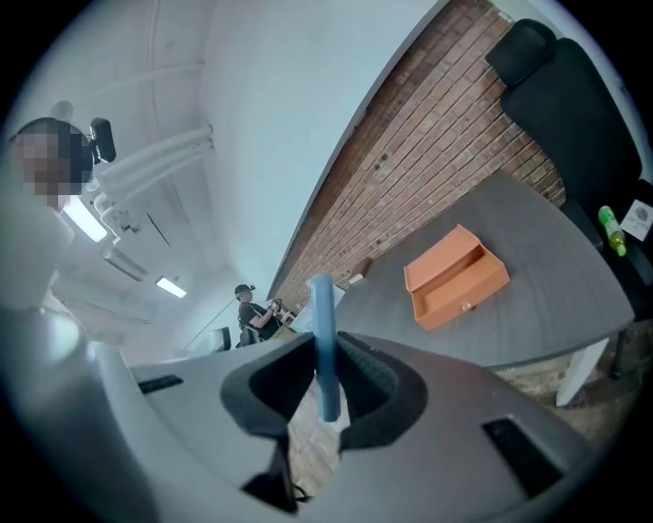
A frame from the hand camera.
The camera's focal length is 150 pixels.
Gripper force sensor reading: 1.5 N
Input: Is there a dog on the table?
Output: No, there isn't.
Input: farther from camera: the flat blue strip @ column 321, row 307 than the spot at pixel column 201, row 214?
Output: No
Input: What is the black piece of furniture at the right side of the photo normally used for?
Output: It is a chair, which is normally used for sitting on.
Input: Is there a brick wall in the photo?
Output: Yes, there is a brick wall behind the table.
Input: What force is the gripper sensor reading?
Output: The gripper force sensor reads 1.5 N.
